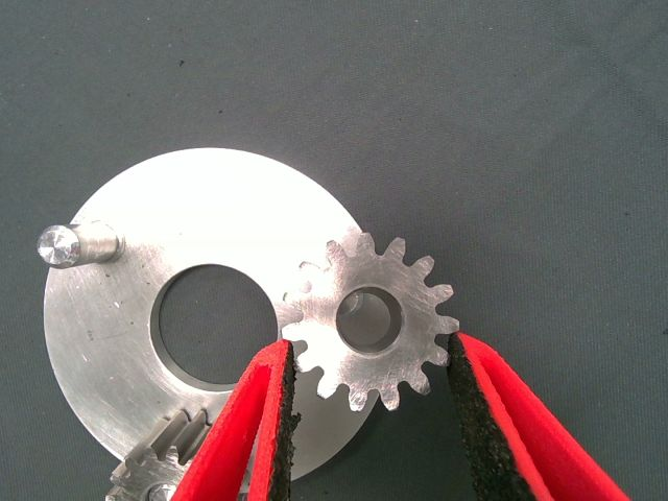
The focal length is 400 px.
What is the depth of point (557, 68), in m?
0.148
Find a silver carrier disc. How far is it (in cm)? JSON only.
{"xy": [186, 209], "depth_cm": 15.0}
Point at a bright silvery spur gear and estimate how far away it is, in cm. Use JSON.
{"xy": [372, 360], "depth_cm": 9.1}
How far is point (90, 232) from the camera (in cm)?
13.6
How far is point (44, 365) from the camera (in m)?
0.163
